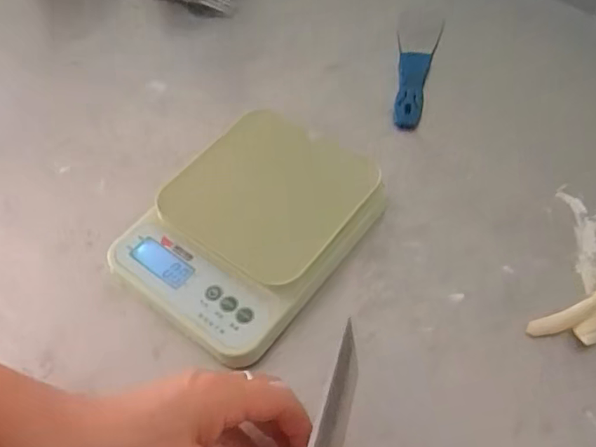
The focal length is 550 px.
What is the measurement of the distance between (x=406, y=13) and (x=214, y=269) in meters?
0.413

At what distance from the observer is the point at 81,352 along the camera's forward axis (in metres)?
0.414

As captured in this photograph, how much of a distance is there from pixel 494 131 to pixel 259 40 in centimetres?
27.3

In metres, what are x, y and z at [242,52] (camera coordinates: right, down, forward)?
(-0.059, -0.184, 0.589)

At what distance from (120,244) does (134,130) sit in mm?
148

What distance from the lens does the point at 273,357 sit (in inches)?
15.31

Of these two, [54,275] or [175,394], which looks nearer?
[175,394]

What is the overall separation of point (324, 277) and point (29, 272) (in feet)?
0.802

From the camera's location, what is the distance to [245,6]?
0.657m

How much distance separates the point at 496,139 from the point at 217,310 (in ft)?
0.957

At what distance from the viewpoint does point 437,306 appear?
0.404m

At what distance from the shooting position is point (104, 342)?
0.416 metres

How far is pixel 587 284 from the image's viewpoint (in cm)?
40.7

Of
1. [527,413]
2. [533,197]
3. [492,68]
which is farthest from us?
[492,68]

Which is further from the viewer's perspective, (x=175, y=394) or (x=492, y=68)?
(x=492, y=68)

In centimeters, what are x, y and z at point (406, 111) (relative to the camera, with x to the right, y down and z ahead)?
(10.3, -10.6, 51.8)

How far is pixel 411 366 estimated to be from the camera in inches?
15.04

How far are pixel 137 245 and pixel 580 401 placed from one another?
33.7 centimetres

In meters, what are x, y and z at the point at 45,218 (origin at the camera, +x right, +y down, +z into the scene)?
(-0.223, -0.005, 0.482)

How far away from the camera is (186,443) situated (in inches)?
10.67

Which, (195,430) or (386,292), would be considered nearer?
(195,430)

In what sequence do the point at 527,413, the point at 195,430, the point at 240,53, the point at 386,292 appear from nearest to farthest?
the point at 195,430
the point at 527,413
the point at 386,292
the point at 240,53

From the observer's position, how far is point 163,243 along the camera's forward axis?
16.90 inches
